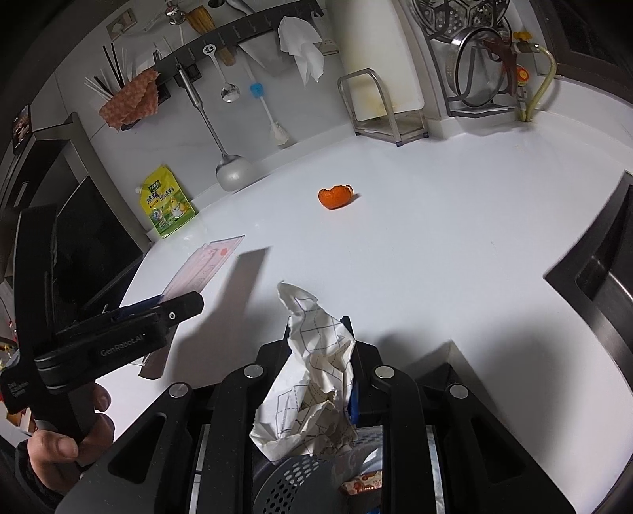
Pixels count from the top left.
Of the two, the point at [453, 303] and the point at [214, 181], which is closest to the camera?
the point at [453, 303]
Camera-to-point at [379, 163] range in centimetres? Roughly is fine.
approximately 38 cm
Would you say the point at [435, 134] or the point at [125, 201] is farther from the camera?
the point at [125, 201]
how far away is the point at [153, 172] from the camera in this shot
Use centimetres. Roughly is fine.
approximately 51 cm
distance from camera to the point at [485, 358] in centimetres? Roughly is fine.
approximately 12 cm
What is the true 3D distance from the point at [214, 181] to the point at [379, 163] in centimetres? Roughly is fine.
approximately 43 cm
